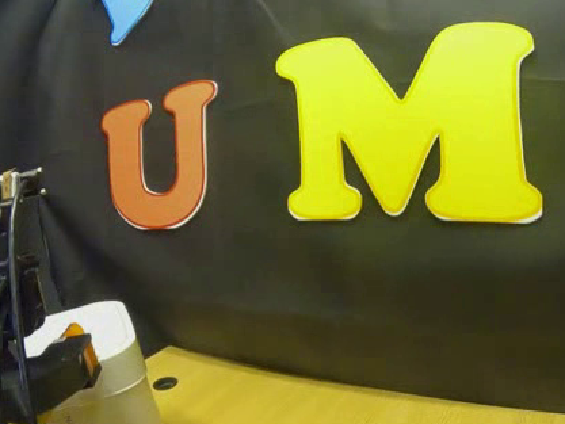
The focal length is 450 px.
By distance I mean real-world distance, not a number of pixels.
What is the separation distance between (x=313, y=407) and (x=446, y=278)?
13.45 inches

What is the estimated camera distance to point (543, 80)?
43.8cm

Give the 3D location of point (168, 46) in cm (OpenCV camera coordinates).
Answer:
(-23.5, -38.2, 78.8)

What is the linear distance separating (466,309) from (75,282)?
3.239ft

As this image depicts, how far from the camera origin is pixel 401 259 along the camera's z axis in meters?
0.577

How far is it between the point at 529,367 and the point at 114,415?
55.6 cm

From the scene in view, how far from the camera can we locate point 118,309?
0.554 meters

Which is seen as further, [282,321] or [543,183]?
[282,321]

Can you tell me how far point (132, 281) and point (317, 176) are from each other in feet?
1.725

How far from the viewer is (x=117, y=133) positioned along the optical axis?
88.8 centimetres

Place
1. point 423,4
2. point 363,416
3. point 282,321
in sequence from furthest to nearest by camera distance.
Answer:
point 282,321, point 363,416, point 423,4

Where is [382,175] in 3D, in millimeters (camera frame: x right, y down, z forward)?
(132, -59, 575)

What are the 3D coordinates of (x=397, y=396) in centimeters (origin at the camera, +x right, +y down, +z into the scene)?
(19.1, 35.1, 65.2)

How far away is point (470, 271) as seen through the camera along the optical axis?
524 millimetres

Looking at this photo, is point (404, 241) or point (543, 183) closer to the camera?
point (543, 183)

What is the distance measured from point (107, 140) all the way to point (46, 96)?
372mm

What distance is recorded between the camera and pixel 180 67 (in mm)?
770

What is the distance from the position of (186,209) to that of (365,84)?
15.81 inches

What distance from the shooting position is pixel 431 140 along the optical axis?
1.741 feet

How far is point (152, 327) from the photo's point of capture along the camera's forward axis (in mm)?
920

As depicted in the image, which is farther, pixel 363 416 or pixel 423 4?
pixel 363 416

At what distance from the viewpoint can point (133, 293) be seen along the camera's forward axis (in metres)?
0.924

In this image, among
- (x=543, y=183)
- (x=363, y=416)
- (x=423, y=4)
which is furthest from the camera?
(x=363, y=416)
